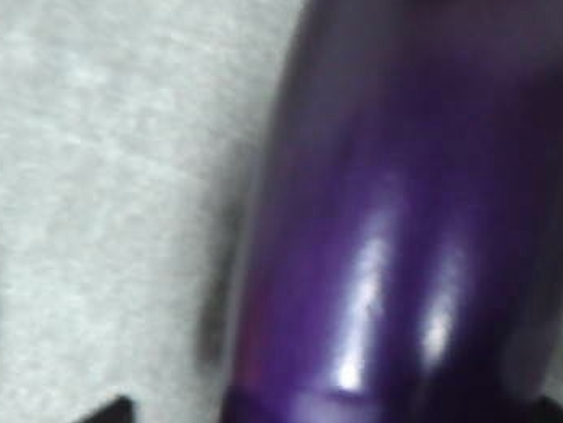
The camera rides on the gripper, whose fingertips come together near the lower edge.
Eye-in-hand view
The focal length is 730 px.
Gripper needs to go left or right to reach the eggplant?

Right!

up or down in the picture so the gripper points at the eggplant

Up, in the image.

